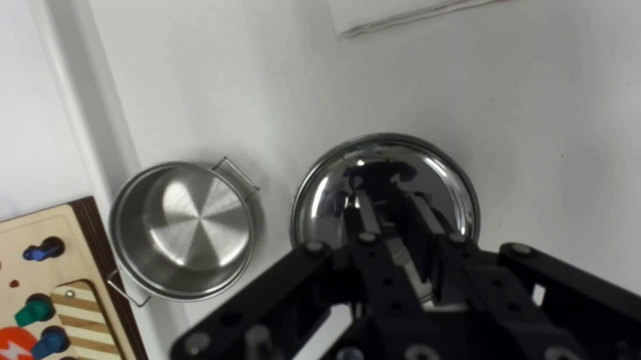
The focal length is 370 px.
The photo places the lid at (326, 200) at a depth of 7 in.
The vector from pixel (284, 204) to the lid at (326, 200) has a length of 4 in.
Seen from the camera, pixel (128, 296) lies at a depth of 11 in.
From the viewpoint, pixel (202, 145) is farther than pixel (325, 209) by approximately 4 in.
The estimated depth of pixel (244, 154) from the camera is 11 in.
